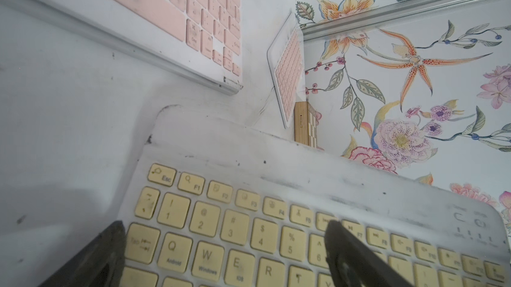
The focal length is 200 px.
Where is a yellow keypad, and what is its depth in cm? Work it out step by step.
Location: (142, 235)
Opposite edges: (126, 239), (155, 247)
Apparent size = sqrt((155 - 126)^2 + (247 - 239)^2) = 30 px
Actual size ≈ 1.3 cm
Depth = focal length * actual size / apparent size = 200 * 1.3 / 30 = 8.7 cm
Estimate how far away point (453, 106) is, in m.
0.49
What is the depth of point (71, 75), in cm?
9.1
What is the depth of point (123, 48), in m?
0.11
